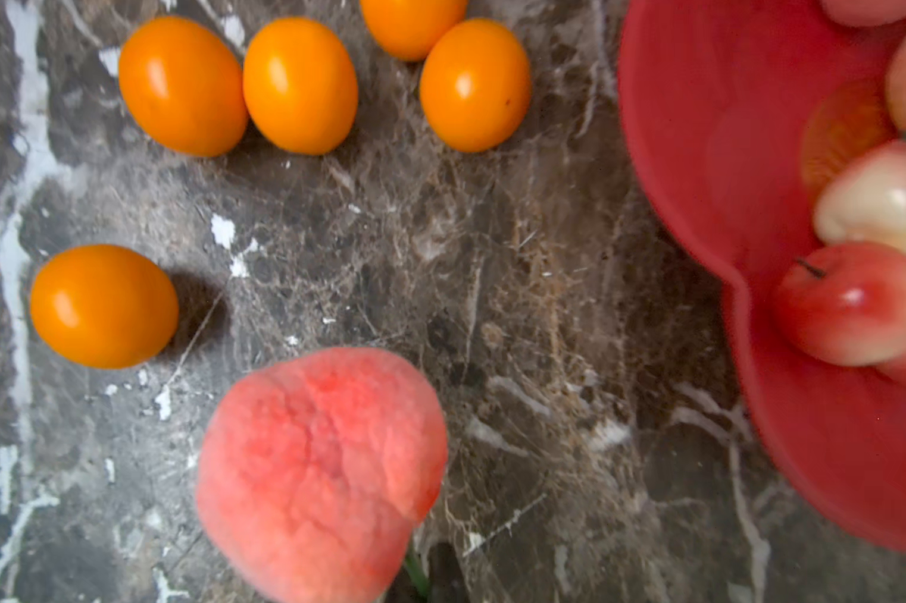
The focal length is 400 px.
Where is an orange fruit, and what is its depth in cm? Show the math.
Position in the image: (301, 85)
Edges: (244, 86), (357, 86)
Size in pixels = 357 - 244 = 113 px
Real size ~ 3.1 cm
Depth = focal length * real size / size in pixels = 400 * 3.1 / 113 = 11.0 cm
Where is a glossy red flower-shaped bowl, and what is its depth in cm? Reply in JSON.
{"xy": [733, 58], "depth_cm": 14.5}
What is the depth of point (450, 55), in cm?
11.3
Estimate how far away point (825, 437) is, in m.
0.11
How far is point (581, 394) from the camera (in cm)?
14.2
